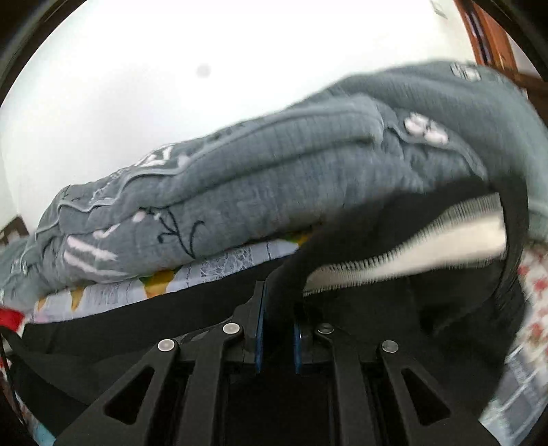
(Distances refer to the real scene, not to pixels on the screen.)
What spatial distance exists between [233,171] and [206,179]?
0.033m

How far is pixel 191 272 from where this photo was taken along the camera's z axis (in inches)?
11.00

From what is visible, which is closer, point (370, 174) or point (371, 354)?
point (371, 354)

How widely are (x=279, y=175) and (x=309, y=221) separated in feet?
0.214

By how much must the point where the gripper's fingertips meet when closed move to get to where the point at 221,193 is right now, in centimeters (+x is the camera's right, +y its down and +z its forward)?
(-6.4, -8.0, 9.7)

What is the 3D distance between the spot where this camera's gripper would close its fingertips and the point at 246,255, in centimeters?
15.8

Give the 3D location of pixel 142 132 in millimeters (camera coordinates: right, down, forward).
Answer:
(-374, -279, 448)

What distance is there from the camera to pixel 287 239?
0.278m

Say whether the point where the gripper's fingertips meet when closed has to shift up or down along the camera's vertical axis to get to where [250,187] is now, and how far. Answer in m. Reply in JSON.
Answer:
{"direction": "up", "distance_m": 0.085}

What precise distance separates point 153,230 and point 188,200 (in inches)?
2.42

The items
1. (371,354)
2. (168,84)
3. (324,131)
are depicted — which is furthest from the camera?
(168,84)

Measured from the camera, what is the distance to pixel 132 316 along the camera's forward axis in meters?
0.229

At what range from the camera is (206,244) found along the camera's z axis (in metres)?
0.243

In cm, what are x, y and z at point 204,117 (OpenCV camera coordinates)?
(-18.9, -29.6, 46.2)

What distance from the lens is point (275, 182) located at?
222 mm

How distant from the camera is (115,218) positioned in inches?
9.66

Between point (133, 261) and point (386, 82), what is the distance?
52.3 cm

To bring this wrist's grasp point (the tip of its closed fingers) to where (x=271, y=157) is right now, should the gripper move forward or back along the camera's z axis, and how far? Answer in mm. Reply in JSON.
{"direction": "forward", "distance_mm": 80}

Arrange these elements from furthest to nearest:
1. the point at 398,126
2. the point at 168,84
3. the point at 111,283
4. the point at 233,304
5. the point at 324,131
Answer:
the point at 168,84
the point at 111,283
the point at 398,126
the point at 233,304
the point at 324,131

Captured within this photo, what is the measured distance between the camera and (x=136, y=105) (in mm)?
408

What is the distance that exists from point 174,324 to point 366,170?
28.5 cm

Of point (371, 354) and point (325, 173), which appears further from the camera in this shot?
point (325, 173)

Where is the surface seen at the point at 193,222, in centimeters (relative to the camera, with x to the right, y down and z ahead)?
(-9.8, -1.2, 23.1)

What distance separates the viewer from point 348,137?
20.2 cm

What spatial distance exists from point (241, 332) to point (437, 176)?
289 mm

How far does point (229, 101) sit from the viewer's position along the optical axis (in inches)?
17.72

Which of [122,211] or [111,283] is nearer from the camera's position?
[122,211]
